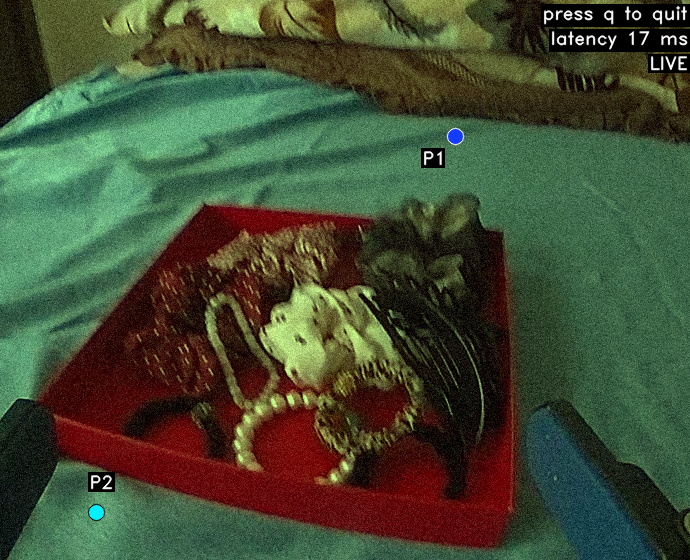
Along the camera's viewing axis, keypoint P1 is 62.8 cm out.
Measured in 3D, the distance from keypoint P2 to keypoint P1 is 54.3 cm.
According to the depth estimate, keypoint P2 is 23.8 cm from the camera.
